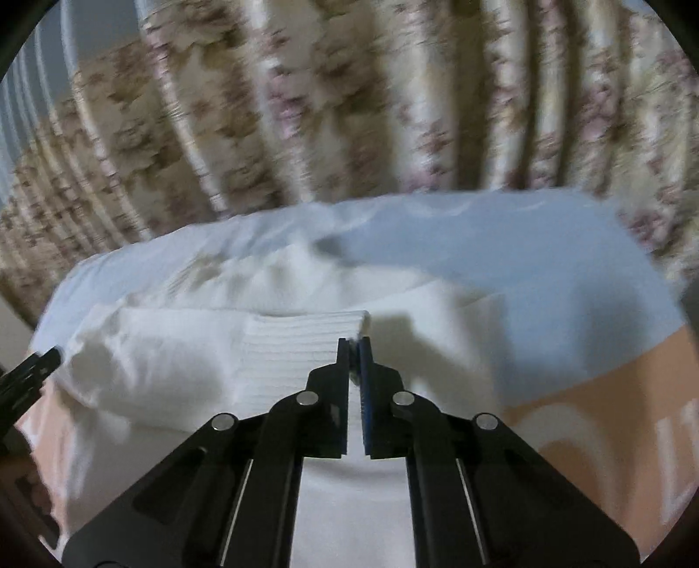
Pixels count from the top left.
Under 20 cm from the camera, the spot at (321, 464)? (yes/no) yes
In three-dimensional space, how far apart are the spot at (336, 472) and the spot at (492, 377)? Looks like 10.9 cm.
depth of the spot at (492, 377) Depth: 14.5 cm.
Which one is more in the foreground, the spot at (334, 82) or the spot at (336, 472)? Pretty sure it's the spot at (336, 472).
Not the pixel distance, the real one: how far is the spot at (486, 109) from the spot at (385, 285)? roughly 37.9 cm
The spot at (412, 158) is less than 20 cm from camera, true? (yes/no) no
